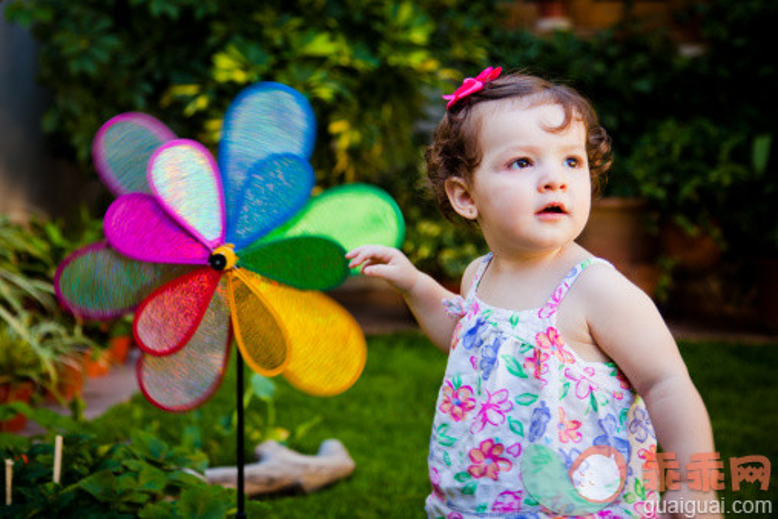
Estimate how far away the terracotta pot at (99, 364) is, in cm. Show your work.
Edge pixels: (99, 351), (99, 376)
Physical span: about 10.8 cm
Span in pixels = 376 - 351 = 25 px
Focal length: about 810 px
Depth = focal length * physical span / span in pixels = 810 * 10.8 / 25 = 349.9 cm
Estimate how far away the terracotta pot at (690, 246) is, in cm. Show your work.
Edge pixels: (660, 240), (720, 258)
Physical span: about 37.7 cm
Span in pixels = sqrt((720 - 660)^2 + (258 - 240)^2) = 63 px
Depth = focal length * physical span / span in pixels = 810 * 37.7 / 63 = 484.7 cm
